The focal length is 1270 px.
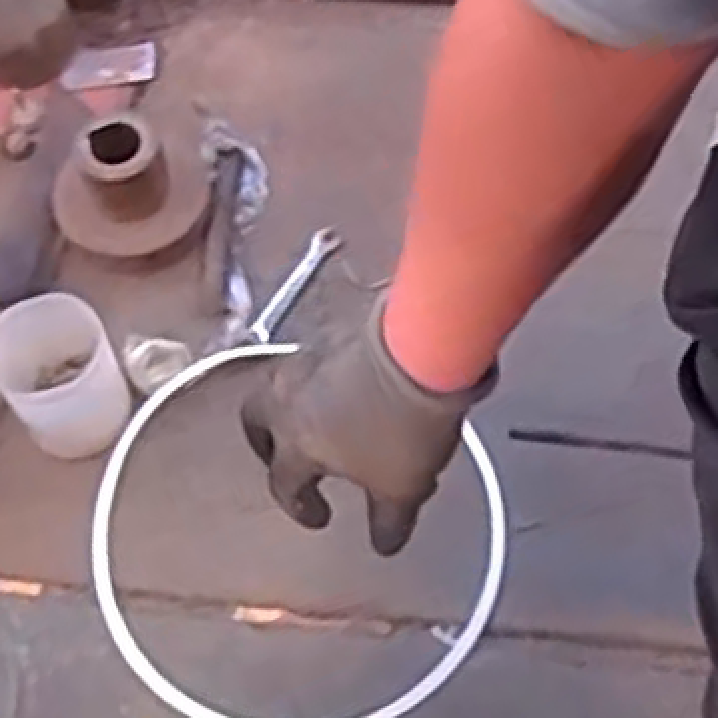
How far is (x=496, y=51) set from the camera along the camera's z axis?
0.45 m

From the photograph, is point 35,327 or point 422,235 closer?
point 422,235

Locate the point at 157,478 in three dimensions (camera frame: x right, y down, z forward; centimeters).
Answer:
(-13.9, 8.2, 87.9)

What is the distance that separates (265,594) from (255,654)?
4.0cm

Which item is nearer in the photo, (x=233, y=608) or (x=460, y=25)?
(x=460, y=25)

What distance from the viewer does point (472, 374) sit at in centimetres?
60.6

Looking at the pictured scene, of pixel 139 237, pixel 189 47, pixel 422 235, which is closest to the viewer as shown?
pixel 422 235

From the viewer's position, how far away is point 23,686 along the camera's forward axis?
0.82 metres

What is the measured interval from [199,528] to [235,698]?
116 millimetres

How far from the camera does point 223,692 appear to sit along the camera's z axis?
816 mm

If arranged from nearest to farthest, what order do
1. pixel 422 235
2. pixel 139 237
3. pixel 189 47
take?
pixel 422 235, pixel 139 237, pixel 189 47

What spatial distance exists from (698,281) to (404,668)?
48.5 centimetres

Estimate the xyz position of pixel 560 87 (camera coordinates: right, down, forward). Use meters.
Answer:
(0.072, -0.098, 0.451)

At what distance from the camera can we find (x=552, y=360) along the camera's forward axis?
88.8cm

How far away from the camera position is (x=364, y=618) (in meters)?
0.84

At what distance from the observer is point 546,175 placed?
1.593 ft

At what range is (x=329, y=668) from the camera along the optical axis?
820 millimetres

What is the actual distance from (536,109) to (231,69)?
2.031 feet

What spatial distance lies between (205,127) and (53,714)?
0.46 m

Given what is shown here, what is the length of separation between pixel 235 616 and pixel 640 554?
264 millimetres

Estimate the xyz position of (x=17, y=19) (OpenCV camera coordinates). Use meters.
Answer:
(-0.270, -0.268, 0.972)

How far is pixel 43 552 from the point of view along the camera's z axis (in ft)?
2.83

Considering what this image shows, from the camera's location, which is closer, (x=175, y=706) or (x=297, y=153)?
(x=175, y=706)
